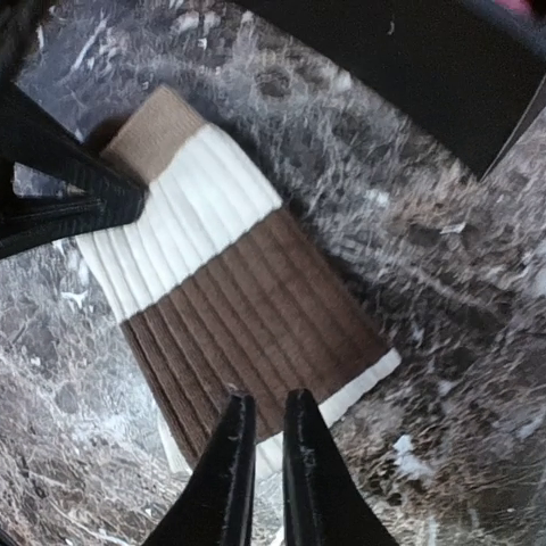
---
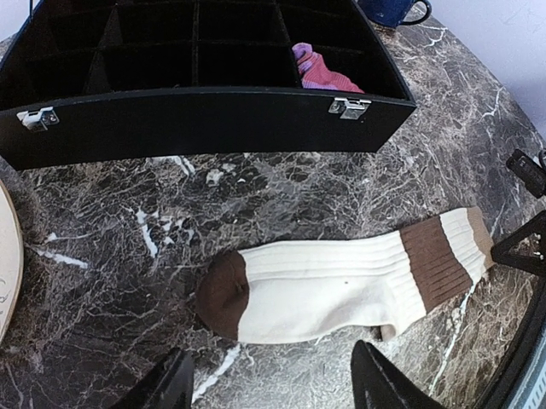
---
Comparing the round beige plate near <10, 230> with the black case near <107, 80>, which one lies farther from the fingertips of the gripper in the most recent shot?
black case
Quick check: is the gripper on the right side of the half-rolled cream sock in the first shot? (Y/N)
Y
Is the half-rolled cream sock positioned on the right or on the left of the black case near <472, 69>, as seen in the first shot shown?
left
